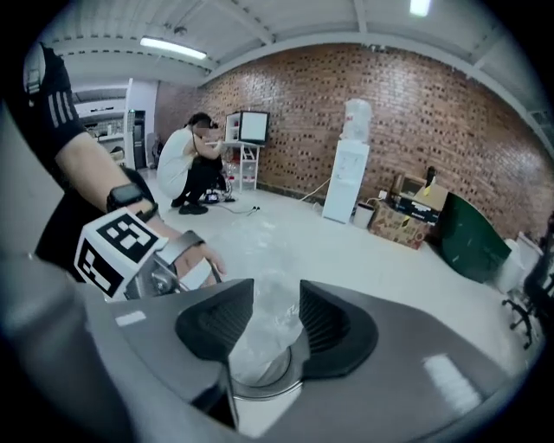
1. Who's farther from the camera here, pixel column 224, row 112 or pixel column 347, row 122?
Looks like pixel column 224, row 112.
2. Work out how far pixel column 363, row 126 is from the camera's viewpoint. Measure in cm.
Somewhere near 97 centimetres.
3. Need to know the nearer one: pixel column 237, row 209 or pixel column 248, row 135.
Pixel column 237, row 209 is the nearer one.
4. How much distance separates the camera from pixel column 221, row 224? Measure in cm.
It's about 110 centimetres away.
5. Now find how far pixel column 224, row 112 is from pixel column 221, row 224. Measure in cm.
About 240 centimetres, straight-line.
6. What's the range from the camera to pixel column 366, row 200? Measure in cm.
Close to 146 centimetres.
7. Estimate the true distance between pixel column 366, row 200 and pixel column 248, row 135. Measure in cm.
Looks like 181 centimetres.
